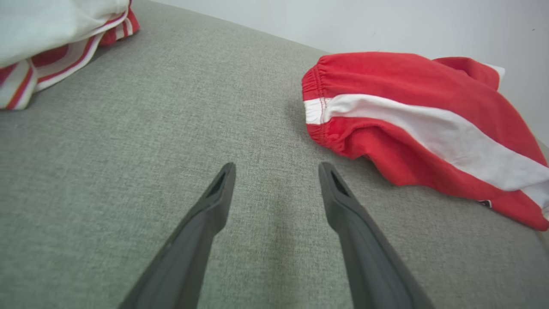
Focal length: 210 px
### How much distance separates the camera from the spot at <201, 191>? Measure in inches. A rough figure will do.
The spot at <201, 191> sits about 5 in away.

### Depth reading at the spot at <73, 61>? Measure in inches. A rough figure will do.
About 6 in from the camera.

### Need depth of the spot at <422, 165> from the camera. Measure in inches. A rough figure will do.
It's about 6 in away.

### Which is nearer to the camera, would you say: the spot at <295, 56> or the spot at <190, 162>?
The spot at <190, 162> is the nearer one.

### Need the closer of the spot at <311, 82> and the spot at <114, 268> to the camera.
The spot at <114, 268> is in front.

